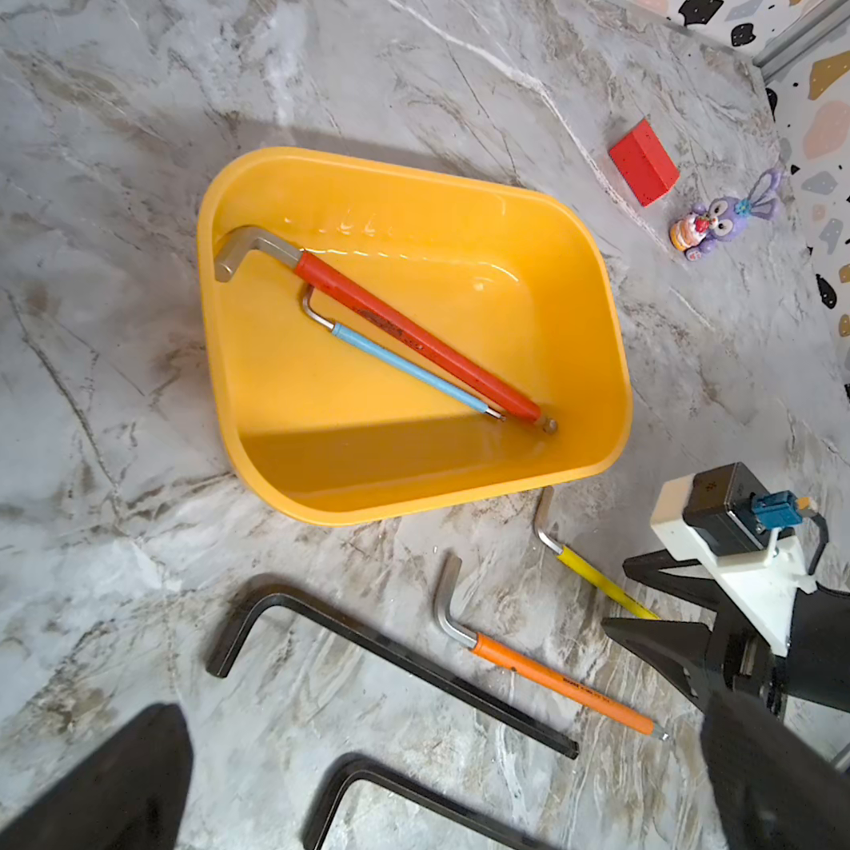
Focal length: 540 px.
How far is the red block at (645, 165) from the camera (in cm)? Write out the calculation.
Real span ≈ 5.6 cm
Edges: (627, 136), (663, 194)
Apparent span = √((663 − 627)² + (194 − 136)²) = 68 px
Depth = focal length × real span ÷ apparent span = 540 × 5.6 ÷ 68 = 44.5 cm
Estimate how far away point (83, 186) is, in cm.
25.6
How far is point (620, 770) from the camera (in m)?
0.357
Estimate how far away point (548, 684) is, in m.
0.330
